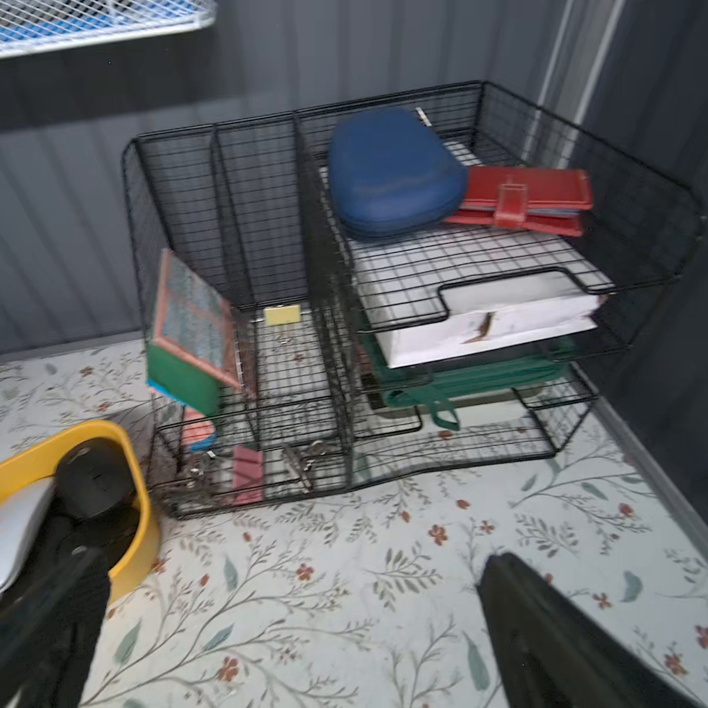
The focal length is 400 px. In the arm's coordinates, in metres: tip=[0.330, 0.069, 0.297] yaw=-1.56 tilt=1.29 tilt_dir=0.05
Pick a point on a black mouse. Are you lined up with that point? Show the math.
Black mouse: at (92, 470)
Spot straight below the gripper: below the picture
Offset right in the picture: about -0.238 m
Offset up in the picture: about 0.178 m
Picture right, in the arm's axes = (cos(yaw), sin(yaw)) = (cos(-1.56), sin(-1.56)) = (0.011, -1.000)
Picture up, in the arm's axes = (-sin(yaw), cos(yaw)) = (1.000, 0.011)
Move = offset right * picture right + offset up * picture up = -0.238 * (0.011, -1.000) + 0.178 * (1.000, 0.011) = (0.175, 0.240) m
Target = tip + move = (0.330, 0.069) + (0.175, 0.240) = (0.505, 0.309) m
Distance to move = sqrt(0.175^2 + 0.240^2) = 0.297 m
Lined up (within 0.02 m)? 0.297 >= 0.02, so no
